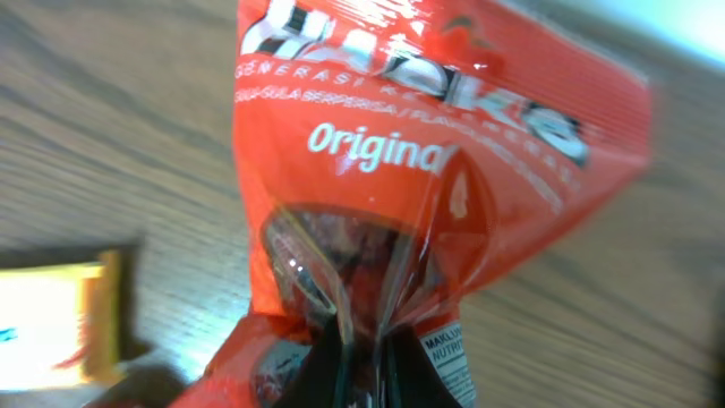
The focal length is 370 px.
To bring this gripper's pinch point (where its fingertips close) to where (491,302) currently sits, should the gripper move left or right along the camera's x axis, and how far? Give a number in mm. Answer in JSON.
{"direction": "right", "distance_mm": 66}

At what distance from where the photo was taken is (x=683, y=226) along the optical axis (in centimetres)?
19.3

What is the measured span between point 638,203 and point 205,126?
9.10 inches

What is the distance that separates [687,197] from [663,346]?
0.260 feet

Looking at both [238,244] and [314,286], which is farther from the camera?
[238,244]

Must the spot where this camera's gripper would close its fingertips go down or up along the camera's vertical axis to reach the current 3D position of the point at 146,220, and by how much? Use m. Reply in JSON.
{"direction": "up", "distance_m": 0.026}

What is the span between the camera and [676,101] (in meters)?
0.197

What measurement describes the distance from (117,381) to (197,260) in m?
0.071

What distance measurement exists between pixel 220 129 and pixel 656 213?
0.234 m

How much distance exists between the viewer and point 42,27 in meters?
0.190

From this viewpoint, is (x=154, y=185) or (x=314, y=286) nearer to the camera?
(x=314, y=286)

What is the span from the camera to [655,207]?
7.61 inches

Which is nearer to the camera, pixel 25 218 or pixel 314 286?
pixel 314 286

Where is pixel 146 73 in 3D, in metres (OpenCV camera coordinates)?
(-0.114, -0.069, 0.191)

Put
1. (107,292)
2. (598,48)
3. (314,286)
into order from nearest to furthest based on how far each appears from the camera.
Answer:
(314,286)
(107,292)
(598,48)

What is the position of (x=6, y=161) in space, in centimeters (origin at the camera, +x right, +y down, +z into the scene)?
(-18.4, -2.2, 18.7)

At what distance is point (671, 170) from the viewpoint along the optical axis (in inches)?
7.66

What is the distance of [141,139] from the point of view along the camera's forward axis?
0.620 feet

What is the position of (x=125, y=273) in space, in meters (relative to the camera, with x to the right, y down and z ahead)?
(-0.122, 0.035, 0.185)

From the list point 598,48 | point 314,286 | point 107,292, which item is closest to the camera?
point 314,286

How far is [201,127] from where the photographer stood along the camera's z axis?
190 mm

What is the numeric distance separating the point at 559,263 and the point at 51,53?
0.286 m

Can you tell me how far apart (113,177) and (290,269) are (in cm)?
14.2

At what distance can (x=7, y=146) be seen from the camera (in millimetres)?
187

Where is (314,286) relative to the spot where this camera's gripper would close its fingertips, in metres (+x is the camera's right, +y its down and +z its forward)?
(-0.013, -0.012, 0.003)

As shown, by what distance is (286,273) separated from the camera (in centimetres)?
10.2

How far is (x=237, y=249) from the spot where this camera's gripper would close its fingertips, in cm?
11.3
